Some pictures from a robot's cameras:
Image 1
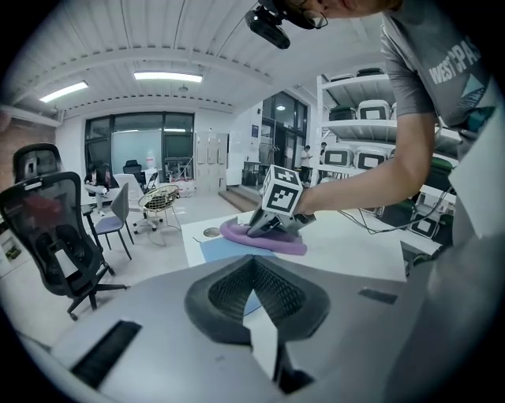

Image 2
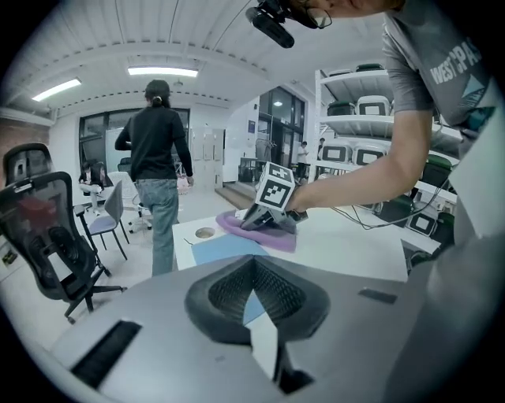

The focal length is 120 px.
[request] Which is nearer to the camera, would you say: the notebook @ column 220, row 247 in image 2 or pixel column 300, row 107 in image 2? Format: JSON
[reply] {"value": "notebook @ column 220, row 247 in image 2"}
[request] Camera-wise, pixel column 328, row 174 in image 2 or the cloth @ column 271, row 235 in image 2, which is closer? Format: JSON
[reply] {"value": "cloth @ column 271, row 235 in image 2"}
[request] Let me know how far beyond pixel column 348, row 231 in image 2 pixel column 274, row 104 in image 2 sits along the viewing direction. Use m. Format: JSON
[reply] {"value_m": 4.30}
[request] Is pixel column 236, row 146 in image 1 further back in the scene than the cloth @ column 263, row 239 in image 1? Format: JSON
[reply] {"value": true}
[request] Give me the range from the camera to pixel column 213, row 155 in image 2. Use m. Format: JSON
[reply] {"value_m": 3.22}
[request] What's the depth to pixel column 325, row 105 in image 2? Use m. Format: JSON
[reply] {"value_m": 4.96}
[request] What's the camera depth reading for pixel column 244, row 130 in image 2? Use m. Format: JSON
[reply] {"value_m": 3.94}
